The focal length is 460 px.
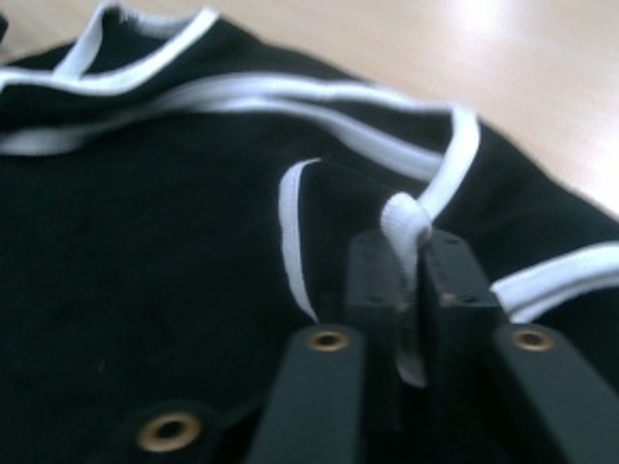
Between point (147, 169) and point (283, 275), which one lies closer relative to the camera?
point (283, 275)

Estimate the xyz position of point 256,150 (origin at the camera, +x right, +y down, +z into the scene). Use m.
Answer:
(-0.022, -0.035, 0.201)

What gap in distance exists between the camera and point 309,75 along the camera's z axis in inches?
9.02

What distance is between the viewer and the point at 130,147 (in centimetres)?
21.0

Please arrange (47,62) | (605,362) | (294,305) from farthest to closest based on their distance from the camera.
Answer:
(47,62)
(294,305)
(605,362)

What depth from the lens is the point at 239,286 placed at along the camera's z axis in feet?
0.507

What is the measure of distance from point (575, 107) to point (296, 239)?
6.63 inches

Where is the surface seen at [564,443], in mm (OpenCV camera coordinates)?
(28, 23, 48)

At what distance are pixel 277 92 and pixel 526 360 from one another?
183 mm

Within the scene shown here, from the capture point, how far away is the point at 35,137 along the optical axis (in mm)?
208

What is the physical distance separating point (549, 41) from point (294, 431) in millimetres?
302

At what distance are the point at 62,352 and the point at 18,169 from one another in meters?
0.098

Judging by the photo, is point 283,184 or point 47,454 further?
point 283,184

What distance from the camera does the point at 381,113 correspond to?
0.207m

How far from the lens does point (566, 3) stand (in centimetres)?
31.4

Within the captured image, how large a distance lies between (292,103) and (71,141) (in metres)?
0.097

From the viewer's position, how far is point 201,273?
6.27 inches

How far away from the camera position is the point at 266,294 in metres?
0.147

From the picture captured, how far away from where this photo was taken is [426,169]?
0.182 meters

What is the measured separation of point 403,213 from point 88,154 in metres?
0.152

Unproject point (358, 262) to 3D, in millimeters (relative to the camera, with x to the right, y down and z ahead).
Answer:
(10, 6, 93)

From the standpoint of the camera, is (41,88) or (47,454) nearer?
(47,454)

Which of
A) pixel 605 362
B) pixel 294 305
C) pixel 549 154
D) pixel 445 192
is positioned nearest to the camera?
pixel 605 362
